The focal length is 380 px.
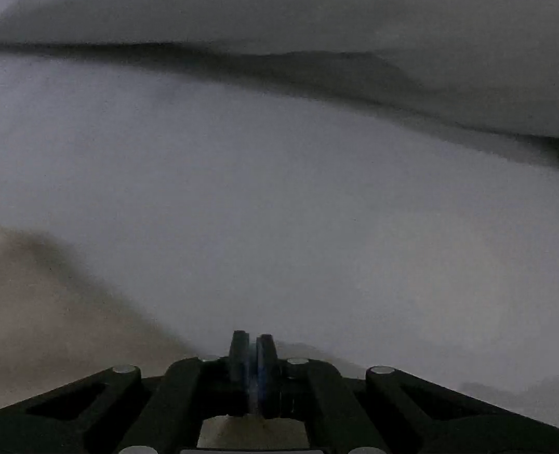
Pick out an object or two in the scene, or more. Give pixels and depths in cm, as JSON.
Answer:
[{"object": "white pillow", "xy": [284, 5], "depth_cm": 22.8}]

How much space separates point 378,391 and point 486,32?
10.96 inches

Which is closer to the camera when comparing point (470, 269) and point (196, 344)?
point (196, 344)

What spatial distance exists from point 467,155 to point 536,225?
0.084 metres

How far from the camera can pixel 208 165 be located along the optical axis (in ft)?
0.748

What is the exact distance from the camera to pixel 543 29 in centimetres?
21.2

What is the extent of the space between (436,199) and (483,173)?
0.078 meters

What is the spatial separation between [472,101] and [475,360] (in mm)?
231

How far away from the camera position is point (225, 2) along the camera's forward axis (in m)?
0.226

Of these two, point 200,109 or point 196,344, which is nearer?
point 196,344

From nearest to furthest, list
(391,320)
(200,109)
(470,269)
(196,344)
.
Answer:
(196,344) → (391,320) → (470,269) → (200,109)

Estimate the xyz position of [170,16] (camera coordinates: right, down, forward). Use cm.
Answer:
(-7.3, -14.8, 23.5)

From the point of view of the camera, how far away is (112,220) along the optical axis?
189 mm

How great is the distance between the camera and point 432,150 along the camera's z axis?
293 millimetres

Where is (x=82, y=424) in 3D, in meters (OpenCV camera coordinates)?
(-0.036, 0.036, 0.058)

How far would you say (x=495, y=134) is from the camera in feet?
1.131

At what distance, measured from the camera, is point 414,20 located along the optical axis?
0.776ft

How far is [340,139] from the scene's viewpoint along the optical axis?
27.1cm
